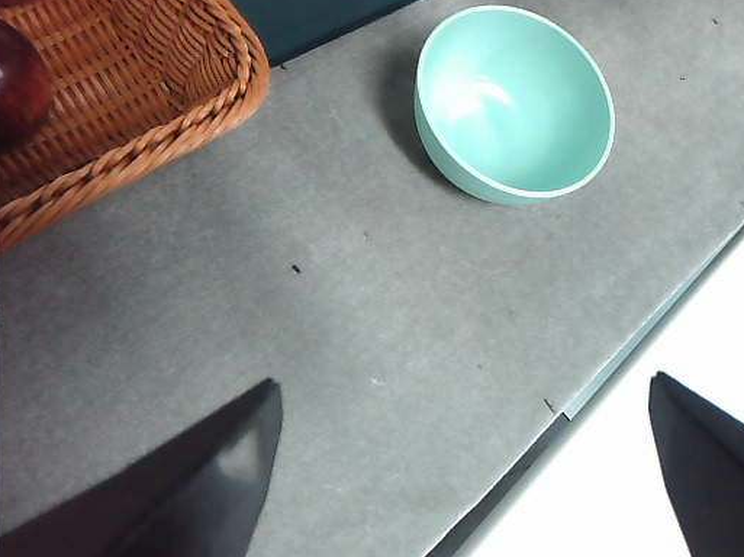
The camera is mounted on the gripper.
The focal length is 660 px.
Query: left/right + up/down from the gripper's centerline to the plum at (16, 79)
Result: 18.7 cm left, 3.6 cm up
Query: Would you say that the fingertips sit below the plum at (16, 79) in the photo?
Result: yes
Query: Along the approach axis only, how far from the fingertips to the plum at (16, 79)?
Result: 17.2 cm
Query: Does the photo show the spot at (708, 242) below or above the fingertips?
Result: above
